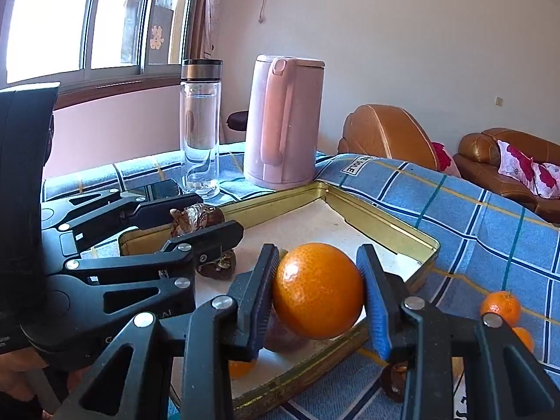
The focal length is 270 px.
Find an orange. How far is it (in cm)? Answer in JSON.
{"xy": [318, 284], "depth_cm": 9.0}
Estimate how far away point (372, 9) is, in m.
2.067
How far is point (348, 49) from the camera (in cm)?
223.5
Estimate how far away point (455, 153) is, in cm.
251.0
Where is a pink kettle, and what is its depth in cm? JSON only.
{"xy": [286, 85], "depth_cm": 35.3}
